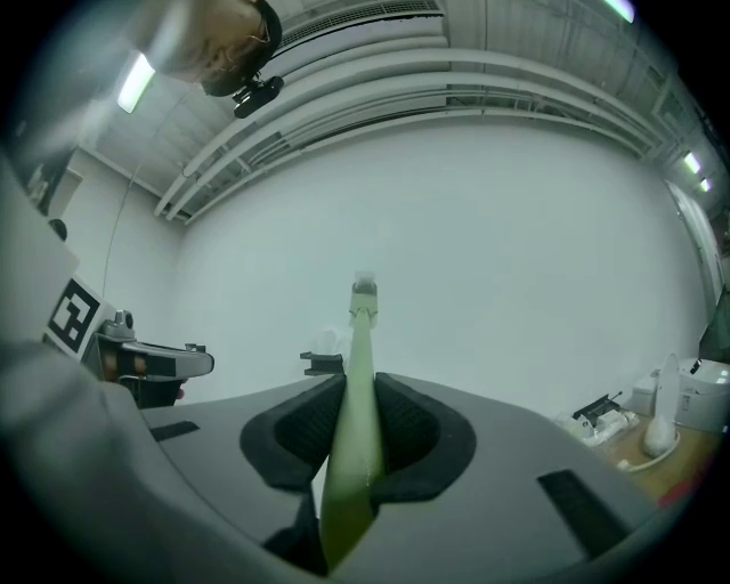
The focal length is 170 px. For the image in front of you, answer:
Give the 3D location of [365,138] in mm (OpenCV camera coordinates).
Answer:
(7, -1097, 1012)

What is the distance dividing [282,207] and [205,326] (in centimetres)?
111.7

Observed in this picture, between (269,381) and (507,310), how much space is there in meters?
1.229

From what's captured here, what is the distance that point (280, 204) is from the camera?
108.0 cm

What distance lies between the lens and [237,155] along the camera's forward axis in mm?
975

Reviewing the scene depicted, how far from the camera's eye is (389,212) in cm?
83.9

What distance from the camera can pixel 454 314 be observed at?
66.7cm

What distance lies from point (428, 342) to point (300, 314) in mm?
629

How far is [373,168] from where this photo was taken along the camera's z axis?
92.9 centimetres

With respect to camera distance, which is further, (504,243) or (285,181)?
(285,181)

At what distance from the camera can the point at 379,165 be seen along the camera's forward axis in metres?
0.922

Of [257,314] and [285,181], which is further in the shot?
[285,181]

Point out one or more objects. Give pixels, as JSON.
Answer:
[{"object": "brush handle", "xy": [361, 332]}]

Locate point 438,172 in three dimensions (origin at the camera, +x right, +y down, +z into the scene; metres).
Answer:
(0.412, -0.654, 0.809)

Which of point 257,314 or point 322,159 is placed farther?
point 322,159

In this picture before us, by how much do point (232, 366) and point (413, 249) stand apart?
1.314 m

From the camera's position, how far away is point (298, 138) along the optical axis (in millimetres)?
1042

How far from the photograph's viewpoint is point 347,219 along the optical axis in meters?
0.897
